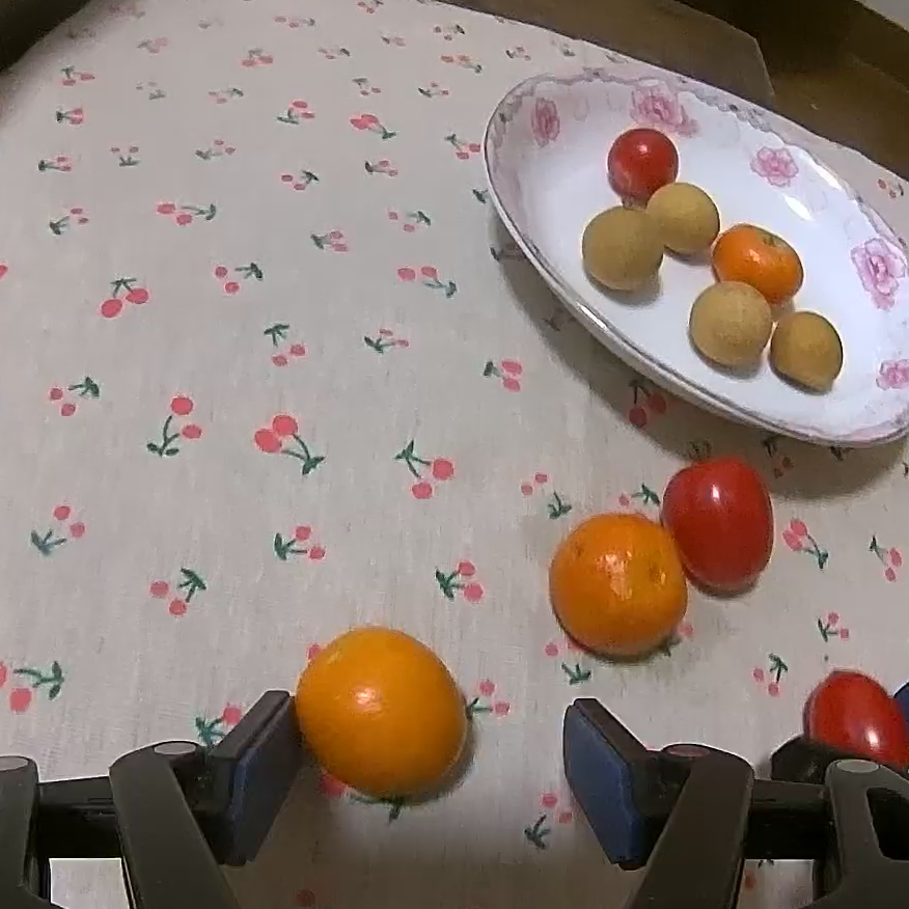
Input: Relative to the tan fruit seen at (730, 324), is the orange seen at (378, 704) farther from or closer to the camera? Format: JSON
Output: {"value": "closer"}
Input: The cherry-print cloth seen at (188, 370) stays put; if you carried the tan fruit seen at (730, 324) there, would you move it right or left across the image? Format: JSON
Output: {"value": "left"}
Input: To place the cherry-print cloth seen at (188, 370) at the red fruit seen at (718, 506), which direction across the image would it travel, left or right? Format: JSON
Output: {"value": "right"}
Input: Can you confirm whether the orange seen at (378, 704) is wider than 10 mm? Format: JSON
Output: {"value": true}
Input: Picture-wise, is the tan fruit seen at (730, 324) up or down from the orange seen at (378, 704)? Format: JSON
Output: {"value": "up"}
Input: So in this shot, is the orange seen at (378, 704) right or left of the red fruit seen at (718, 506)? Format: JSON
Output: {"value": "left"}
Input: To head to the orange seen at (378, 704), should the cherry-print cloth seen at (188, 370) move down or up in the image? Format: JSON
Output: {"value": "down"}
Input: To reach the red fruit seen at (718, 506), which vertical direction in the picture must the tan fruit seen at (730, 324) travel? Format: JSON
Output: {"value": "down"}
